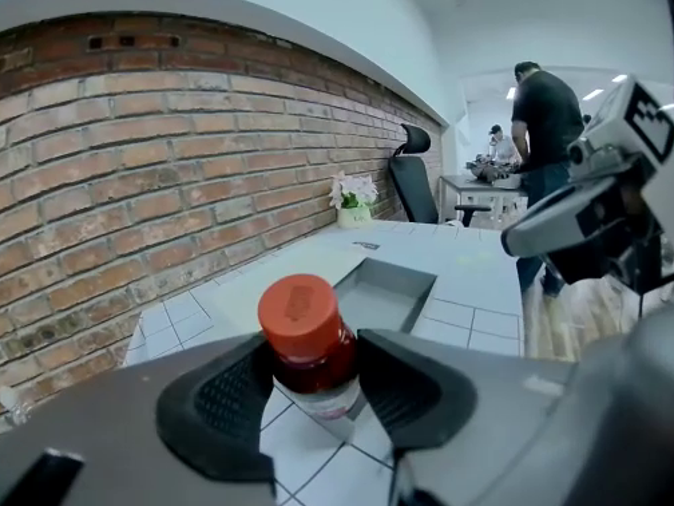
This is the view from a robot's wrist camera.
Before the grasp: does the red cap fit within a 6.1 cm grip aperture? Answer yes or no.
yes
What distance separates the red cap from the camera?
roughly 6.7 cm
